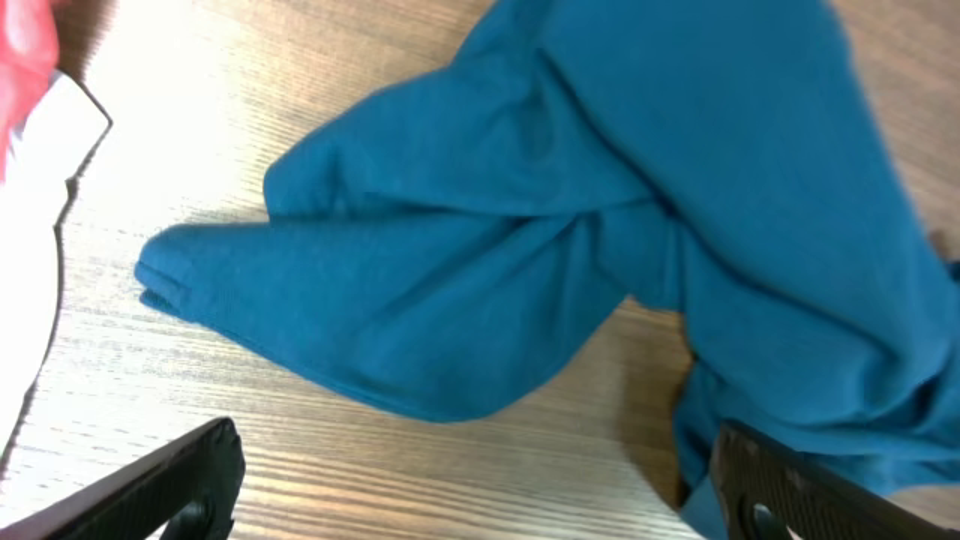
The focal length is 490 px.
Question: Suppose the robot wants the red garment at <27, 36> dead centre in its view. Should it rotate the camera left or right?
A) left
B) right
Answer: A)

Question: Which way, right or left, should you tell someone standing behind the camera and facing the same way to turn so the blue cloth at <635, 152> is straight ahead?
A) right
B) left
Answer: A)

